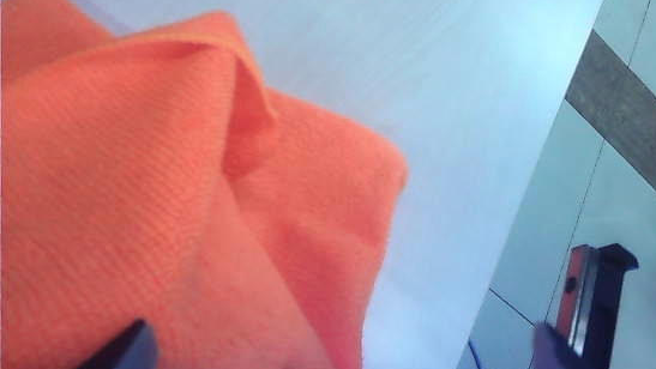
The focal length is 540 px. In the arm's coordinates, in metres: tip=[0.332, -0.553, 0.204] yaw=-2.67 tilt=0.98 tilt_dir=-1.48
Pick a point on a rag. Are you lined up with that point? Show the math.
Rag: pixel (157, 181)
Where the gripper would land, going straight down: (178, 324)
Gap right in the picture ≈ -0.029 m
Gap up in the picture ≈ 0.031 m
Picture right, in the arm's axes = (cos(yaw), sin(yaw)) = (cos(-2.67), sin(-2.67)) = (-0.891, -0.454)
Picture up, in the arm's axes = (-sin(yaw), cos(yaw)) = (0.454, -0.891)
Move = gap right × picture right + gap up × picture up = -0.029 × (-0.891, -0.454) + 0.031 × (0.454, -0.891) = (0.040, -0.014) m
Goal = tip + move = (0.332, -0.553) + (0.040, -0.014) = (0.372, -0.567) m
Distance to move = √(0.040² + (-0.014)²) = 0.042 m
Lined up (within 0.02 m)? 0.042 ≥ 0.02, so no
